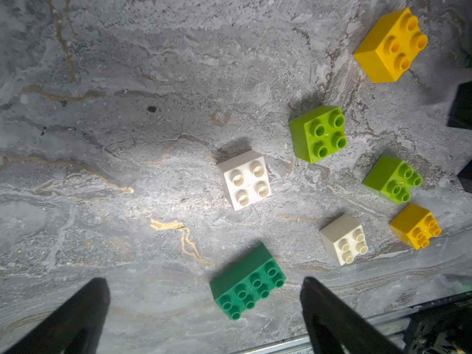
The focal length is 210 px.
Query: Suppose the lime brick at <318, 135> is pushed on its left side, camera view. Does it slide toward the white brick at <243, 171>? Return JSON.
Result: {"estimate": "no"}
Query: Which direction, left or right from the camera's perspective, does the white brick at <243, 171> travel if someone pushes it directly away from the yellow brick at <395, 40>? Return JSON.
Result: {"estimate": "left"}
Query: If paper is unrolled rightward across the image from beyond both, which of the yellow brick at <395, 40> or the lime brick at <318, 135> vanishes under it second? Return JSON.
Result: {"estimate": "the yellow brick"}
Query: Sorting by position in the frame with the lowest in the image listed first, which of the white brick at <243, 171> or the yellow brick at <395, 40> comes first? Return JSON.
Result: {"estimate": "the white brick"}
